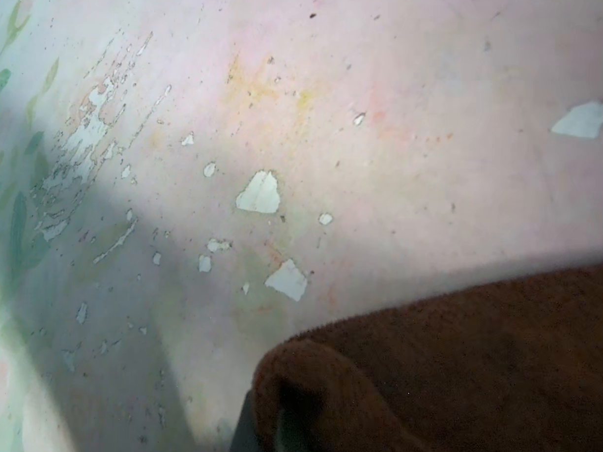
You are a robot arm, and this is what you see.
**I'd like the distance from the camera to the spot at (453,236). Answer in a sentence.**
The depth of the spot at (453,236) is 10.2 centimetres.

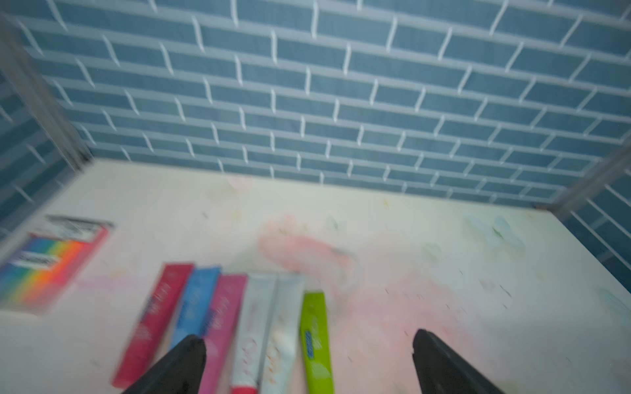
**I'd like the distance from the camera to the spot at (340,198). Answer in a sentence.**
The depth of the spot at (340,198) is 50.6 centimetres.

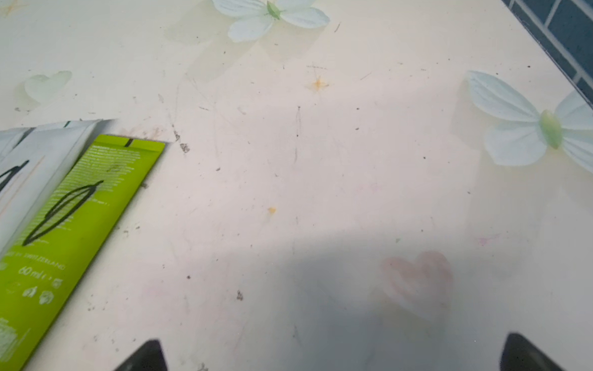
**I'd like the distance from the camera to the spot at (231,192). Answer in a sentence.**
The depth of the spot at (231,192) is 20.9 centimetres.

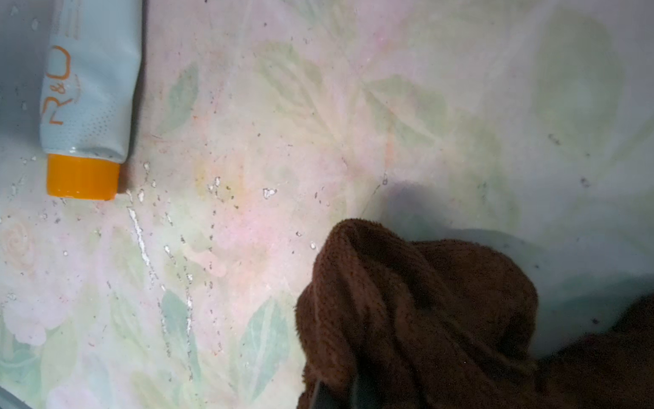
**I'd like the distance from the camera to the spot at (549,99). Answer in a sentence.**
The depth of the spot at (549,99) is 9.7 centimetres.

